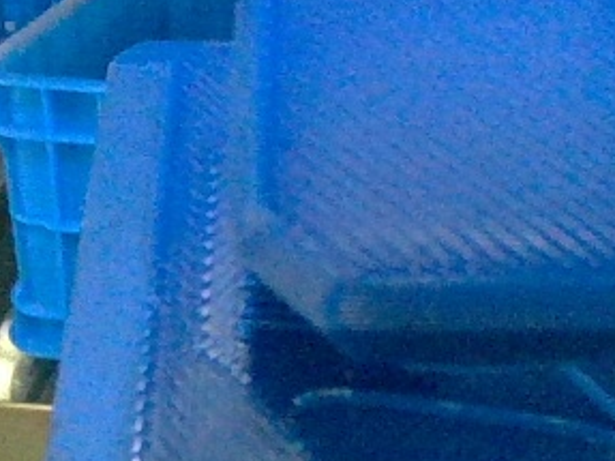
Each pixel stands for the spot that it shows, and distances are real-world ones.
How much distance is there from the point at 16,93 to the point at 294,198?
0.376 meters

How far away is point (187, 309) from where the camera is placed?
0.244ft

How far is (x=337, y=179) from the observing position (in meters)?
0.067

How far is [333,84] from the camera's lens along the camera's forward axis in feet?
0.246

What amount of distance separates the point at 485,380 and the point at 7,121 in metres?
0.390

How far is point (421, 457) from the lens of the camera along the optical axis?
0.067 m

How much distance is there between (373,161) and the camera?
0.068 metres

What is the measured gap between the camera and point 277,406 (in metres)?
0.069

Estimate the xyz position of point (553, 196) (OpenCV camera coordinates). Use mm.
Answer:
(19, -3, 66)

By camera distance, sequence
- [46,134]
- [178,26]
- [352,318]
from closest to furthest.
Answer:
[352,318] < [46,134] < [178,26]

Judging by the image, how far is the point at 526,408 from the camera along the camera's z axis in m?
0.069

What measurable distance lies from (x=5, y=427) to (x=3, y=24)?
1.431ft

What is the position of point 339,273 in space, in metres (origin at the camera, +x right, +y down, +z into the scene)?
(0.002, 0.003, 0.060)

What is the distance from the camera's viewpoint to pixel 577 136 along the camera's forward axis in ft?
0.235

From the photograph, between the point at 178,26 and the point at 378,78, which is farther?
the point at 178,26

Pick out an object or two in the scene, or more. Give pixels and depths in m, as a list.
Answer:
- empty blue bin (61,138): 0.417 m
